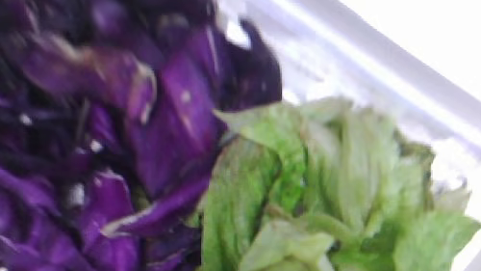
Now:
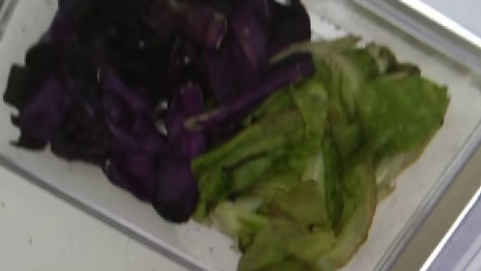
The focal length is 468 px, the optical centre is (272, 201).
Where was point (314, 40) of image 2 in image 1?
[286, 100]
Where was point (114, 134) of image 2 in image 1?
[3, 244]
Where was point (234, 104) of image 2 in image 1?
[174, 198]
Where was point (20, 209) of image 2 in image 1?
out of view
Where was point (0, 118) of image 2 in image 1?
out of view
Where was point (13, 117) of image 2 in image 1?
out of view
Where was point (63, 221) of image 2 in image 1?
out of view
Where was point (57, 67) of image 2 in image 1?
out of view
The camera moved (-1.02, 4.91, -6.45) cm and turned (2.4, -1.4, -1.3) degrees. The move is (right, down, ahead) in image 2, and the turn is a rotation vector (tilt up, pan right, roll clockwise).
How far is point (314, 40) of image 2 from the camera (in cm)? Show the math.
Match in image 1: (286, 100)
Lens distortion: small
Corrected for the turn = (286, 100) rotated by (-2.4, 1.4, 1.3) degrees = (299, 121)
Shift in y = 121 − 40 = 81 px
Pixels from centre = 121 − 201 = -80 px
Depth = (focal length × move down − pixels from centre × move ahead) / shift = (468 × 4.91 − (-80) × (-6.45)) / 81 = (2297.88 − 516) / 81 = 1781.88 / 81 = 22.0 cm
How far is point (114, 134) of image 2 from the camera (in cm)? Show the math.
Match in image 1: (3, 244)
Lens distortion: small
Corrected for the turn = (3, 244) rotated by (-2.4, 1.4, 1.3) degrees = (16, 257)
Shift in y = 257 − 134 = 123 px
Pixels from centre = 257 − 201 = 56 px
Depth = (focal length × move down − pixels from centre × move ahead) / shift = (468 × 4.91 − 56 × (-6.45)) / 123 = (2297.88 − (-361.2)) / 123 = 2659.08 / 123 = 21.6 cm
